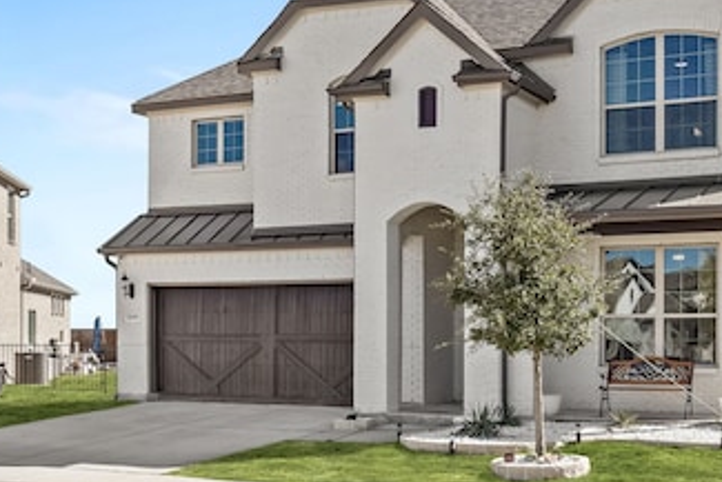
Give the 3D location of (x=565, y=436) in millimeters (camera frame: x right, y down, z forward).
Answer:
(2785, 2668, 17501)

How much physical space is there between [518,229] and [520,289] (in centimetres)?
71

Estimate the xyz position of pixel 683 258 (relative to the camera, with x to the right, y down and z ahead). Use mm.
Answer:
(5003, 286, 19687)

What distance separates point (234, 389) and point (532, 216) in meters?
11.1

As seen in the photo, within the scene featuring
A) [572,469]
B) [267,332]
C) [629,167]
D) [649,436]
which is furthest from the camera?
[267,332]

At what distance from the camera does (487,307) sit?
15220 mm

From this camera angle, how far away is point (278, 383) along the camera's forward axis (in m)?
24.3

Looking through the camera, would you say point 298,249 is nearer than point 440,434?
No

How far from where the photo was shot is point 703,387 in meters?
19.3

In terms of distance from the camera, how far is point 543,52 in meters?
21.3

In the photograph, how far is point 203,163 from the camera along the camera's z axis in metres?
26.8

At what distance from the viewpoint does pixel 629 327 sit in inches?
789

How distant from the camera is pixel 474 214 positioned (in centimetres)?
1578

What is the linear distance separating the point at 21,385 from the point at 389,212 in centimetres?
1695

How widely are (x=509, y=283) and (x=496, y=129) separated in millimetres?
5270

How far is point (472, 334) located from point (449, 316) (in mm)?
7353

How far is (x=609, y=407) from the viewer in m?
19.9

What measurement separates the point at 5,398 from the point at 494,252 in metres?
16.5

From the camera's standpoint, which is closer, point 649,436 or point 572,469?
point 572,469

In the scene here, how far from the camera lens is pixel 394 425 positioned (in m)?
20.7

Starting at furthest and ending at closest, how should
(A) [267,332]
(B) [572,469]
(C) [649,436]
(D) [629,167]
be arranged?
(A) [267,332] > (D) [629,167] > (C) [649,436] > (B) [572,469]

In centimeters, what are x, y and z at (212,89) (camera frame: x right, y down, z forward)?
(-302, -309, 2666)

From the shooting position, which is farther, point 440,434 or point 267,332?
point 267,332
